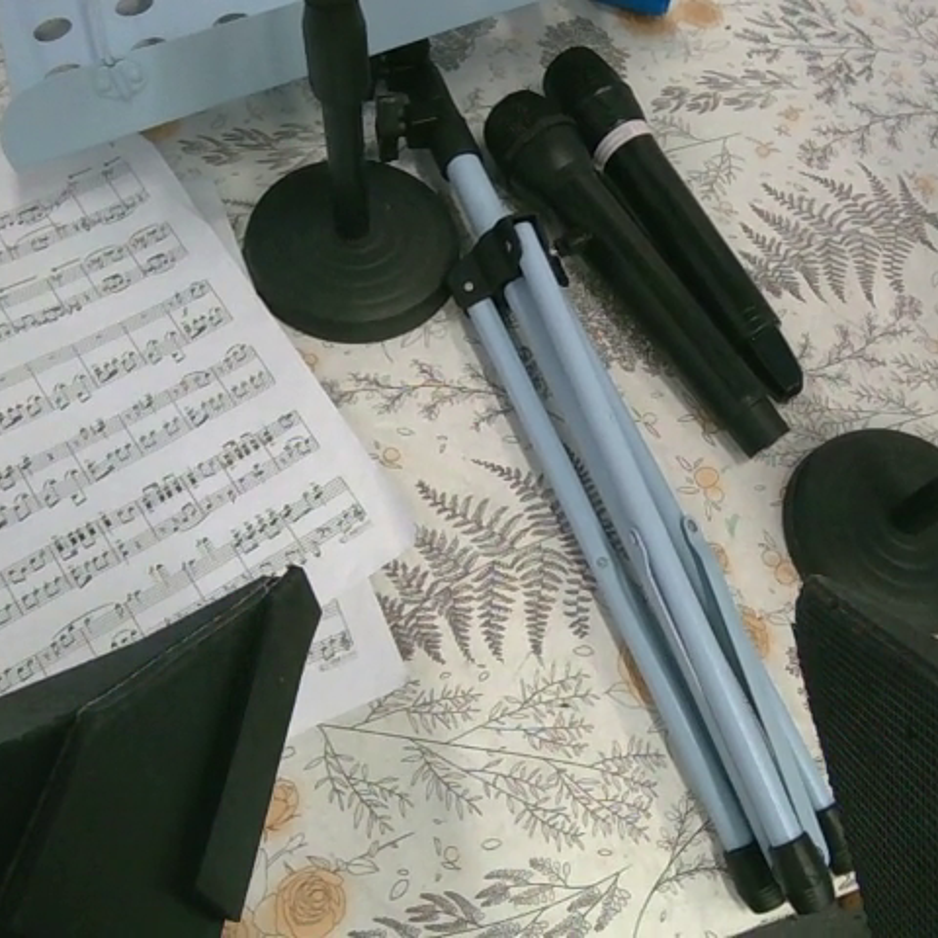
Should the hand be moved left or right to match up with the round-based black holder located at (915, 577)?
Right.

What's the forward offset of the paper located at (63, 444) from the fingertips along the tool axis (mm)? Roughly is fine.
~172 mm.

Left/right offset of the paper located at (63, 444) with respect to the end effector (mm)? Roughly is fine.
222 mm to the left.

